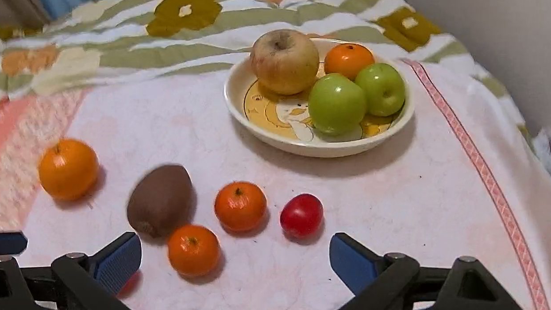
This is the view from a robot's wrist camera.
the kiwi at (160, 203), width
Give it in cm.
4.8

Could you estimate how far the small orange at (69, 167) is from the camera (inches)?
10.7

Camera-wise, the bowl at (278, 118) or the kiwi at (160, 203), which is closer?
kiwi

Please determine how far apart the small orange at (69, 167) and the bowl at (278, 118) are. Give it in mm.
208

